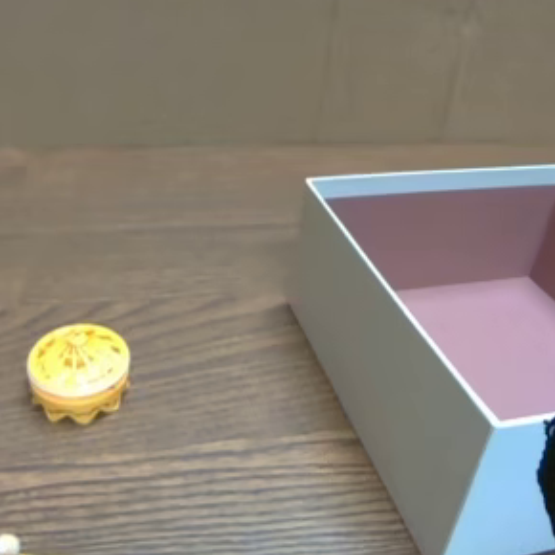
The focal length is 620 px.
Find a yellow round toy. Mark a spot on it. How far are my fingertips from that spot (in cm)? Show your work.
Where the fingertips would meet: at (236, 435), depth ~ 9.5 cm
Yellow round toy: at (81, 355), depth ~ 31.9 cm
Ahead = object depth - fingertip depth = 31.9 - 9.5 = 22.4 cm
Right of the fingertips ~ -8.2 cm
Down from the fingertips ~ 3.8 cm
Distance = sqrt(ahead**2 + right**2 + down**2) = sqrt(22.4**2 + (-8.2)**2 + 3.8**2) = 24.2 cm
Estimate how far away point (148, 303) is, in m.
0.400
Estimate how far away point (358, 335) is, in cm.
30.7
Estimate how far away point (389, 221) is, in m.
0.391
